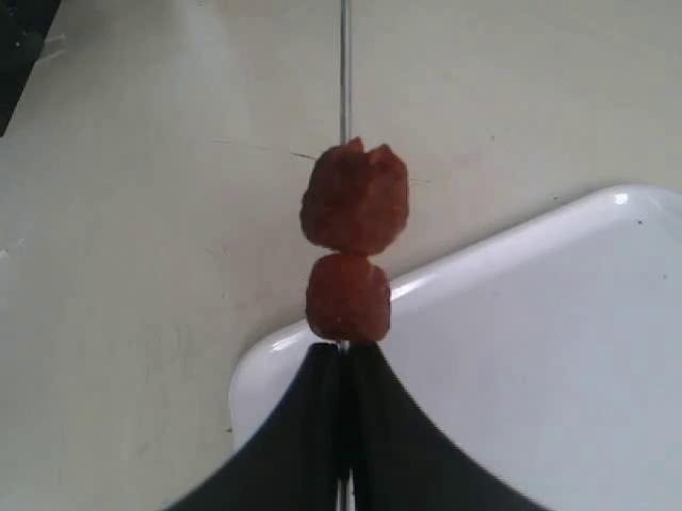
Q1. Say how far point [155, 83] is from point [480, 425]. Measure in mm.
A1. 575 millimetres

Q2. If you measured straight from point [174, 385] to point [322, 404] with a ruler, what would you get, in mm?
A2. 242 millimetres

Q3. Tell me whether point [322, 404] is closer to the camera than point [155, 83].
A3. yes

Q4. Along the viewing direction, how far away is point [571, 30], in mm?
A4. 451 millimetres

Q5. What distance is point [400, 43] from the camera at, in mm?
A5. 529 millimetres

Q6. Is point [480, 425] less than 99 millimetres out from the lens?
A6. no

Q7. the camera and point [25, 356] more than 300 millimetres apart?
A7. yes

